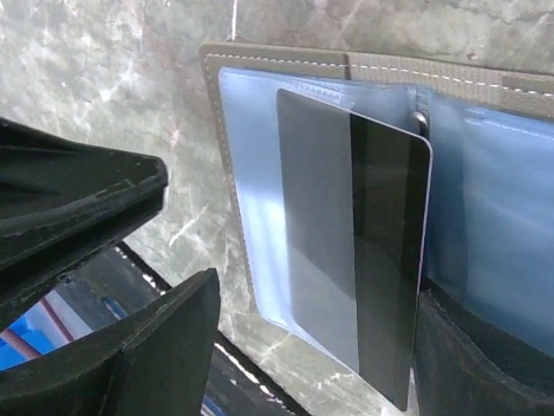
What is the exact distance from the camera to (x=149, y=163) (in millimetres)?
170

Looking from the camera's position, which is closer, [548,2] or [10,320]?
[548,2]

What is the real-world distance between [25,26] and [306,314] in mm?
216

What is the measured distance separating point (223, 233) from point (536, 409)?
0.575ft

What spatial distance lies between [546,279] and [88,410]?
0.086 metres

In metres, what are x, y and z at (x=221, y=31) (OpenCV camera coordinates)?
(-0.017, -0.056, 0.168)

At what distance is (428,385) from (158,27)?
153 millimetres

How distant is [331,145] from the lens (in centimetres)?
12.8

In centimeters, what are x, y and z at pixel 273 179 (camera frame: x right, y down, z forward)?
(-0.1, -0.9, 15.4)

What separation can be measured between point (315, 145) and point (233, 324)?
141mm

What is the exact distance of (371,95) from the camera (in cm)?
11.9

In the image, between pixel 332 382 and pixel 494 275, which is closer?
pixel 494 275

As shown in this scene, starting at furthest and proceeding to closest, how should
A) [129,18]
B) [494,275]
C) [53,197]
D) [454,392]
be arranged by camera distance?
[129,18]
[53,197]
[494,275]
[454,392]

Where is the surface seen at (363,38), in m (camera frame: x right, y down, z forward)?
(0.022, -0.043, 0.130)

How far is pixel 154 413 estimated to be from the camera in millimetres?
98

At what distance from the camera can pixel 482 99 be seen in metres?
0.104

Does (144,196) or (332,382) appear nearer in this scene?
(144,196)

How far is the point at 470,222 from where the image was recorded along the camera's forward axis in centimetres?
10.8

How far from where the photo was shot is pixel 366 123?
115 mm

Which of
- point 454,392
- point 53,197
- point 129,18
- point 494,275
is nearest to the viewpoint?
point 454,392

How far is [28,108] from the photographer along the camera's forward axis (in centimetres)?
32.3

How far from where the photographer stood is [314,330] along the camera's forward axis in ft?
0.550

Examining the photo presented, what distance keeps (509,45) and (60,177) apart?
0.414 feet
